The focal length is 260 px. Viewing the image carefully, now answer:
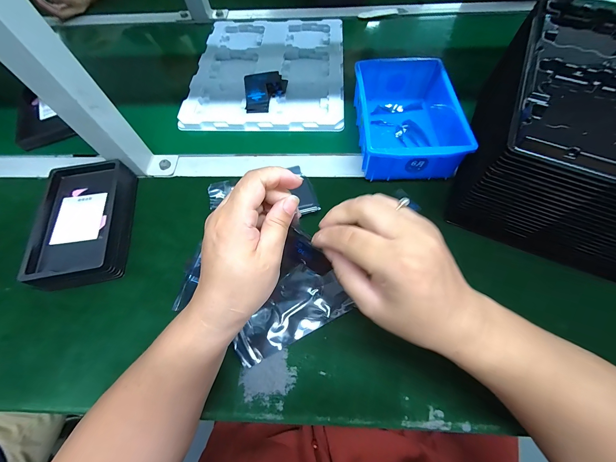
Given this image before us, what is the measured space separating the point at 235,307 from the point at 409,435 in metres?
0.31

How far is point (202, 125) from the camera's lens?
435mm

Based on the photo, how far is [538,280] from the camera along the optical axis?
1.139 feet

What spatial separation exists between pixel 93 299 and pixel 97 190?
0.15m

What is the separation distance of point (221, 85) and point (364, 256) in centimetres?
48.3

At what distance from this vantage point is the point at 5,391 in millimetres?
273

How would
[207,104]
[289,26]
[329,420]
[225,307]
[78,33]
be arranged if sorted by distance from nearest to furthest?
[225,307]
[329,420]
[207,104]
[289,26]
[78,33]

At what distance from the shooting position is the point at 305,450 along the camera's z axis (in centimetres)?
28.0

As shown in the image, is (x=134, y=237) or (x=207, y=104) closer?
(x=134, y=237)

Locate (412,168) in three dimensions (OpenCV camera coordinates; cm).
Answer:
(14.1, -8.4, 34.8)

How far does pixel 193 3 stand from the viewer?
0.58m

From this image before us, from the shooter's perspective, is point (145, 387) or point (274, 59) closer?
point (145, 387)

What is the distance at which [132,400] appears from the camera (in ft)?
0.63

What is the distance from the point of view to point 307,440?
291 mm

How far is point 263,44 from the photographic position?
0.53 metres

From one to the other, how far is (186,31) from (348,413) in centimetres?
133.4

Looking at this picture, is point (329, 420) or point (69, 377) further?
point (69, 377)

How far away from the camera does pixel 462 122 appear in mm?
337

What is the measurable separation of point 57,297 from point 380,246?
0.39 metres

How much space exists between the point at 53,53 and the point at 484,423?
1.794 ft

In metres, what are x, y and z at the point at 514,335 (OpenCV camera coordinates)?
(0.135, 0.069, 0.169)

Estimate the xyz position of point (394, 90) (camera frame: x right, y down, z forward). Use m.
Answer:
(0.148, -0.239, 0.439)

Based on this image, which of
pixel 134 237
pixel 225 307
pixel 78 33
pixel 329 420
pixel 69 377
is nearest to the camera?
pixel 225 307
